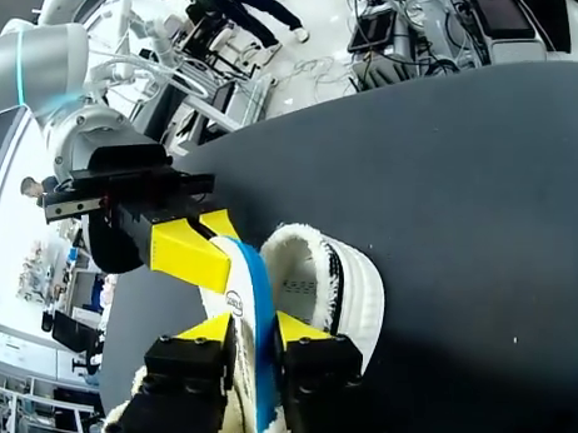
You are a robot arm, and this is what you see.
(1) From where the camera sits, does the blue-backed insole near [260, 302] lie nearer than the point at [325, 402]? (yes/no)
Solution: No
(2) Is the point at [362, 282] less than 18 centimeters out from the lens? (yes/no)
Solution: Yes
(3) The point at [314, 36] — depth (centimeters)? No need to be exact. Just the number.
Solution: 184
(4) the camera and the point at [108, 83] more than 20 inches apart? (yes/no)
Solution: Yes
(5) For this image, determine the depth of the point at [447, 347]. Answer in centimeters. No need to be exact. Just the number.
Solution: 11
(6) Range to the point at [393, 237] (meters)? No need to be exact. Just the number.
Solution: 0.15
